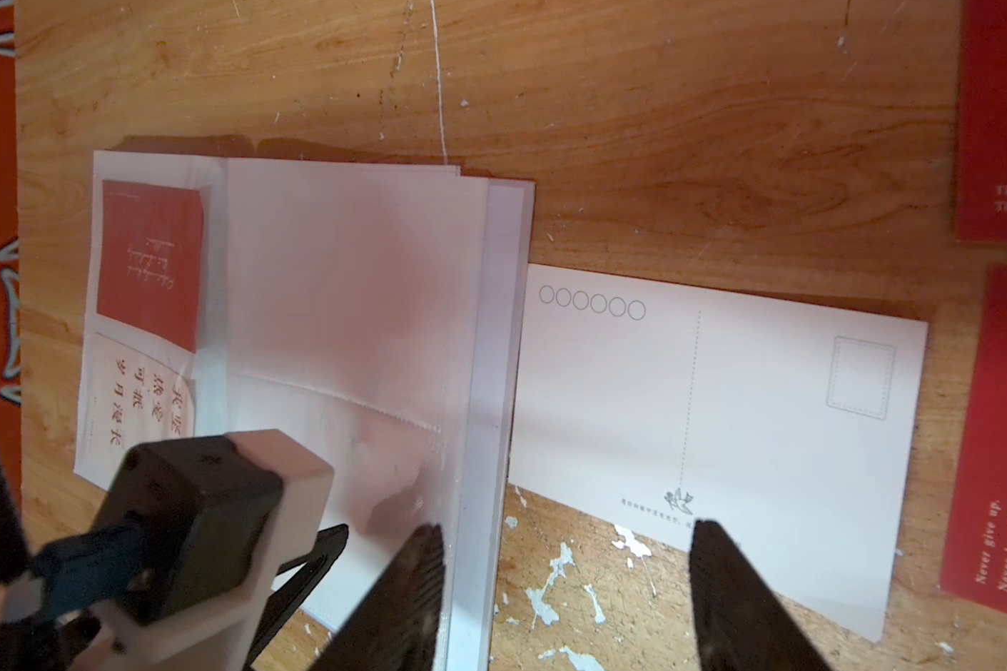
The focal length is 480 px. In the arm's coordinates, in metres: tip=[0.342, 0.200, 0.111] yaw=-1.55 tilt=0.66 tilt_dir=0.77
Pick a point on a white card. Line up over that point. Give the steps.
White card: at (705, 405)
Where the gripper would land: (690, 426)
Error right in the picture ≈ 0.005 m
Error up in the picture ≈ 0.008 m
Picture right, in the arm's axes = (cos(yaw), sin(yaw)) = (cos(-1.55), sin(-1.55)) = (0.021, -1.000)
Picture up, in the arm's axes = (-sin(yaw), cos(yaw)) = (1.000, 0.021)
Move = error right · picture right + error up · picture up = 0.005 · (0.021, -1.000) + 0.008 · (1.000, 0.021) = (0.008, -0.005) m
Target = tip + move = (0.342, 0.200) + (0.008, -0.005) = (0.350, 0.195) m
Distance to move = √(0.008² + (-0.005)²) = 0.009 m
Lined up already (within 0.02 m)? 0.009 < 0.02, so yes
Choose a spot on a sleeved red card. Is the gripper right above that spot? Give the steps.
Sleeved red card: at (153, 218)
Where the gripper would land: (690, 426)
Error right in the picture ≈ -0.355 m
Error up in the picture ≈ 0.085 m
Picture right, in the arm's axes = (cos(yaw), sin(yaw)) = (cos(-1.55), sin(-1.55)) = (0.021, -1.000)
Picture up, in the arm's axes = (-sin(yaw), cos(yaw)) = (1.000, 0.021)
Move = error right · picture right + error up · picture up = -0.355 · (0.021, -1.000) + 0.085 · (1.000, 0.021) = (0.078, 0.357) m
Target = tip + move = (0.342, 0.200) + (0.078, 0.357) = (0.420, 0.557) m
Distance to move = √(0.078² + 0.357²) = 0.365 m
Lined up (within 0.02 m)? 0.365 ≥ 0.02, so no
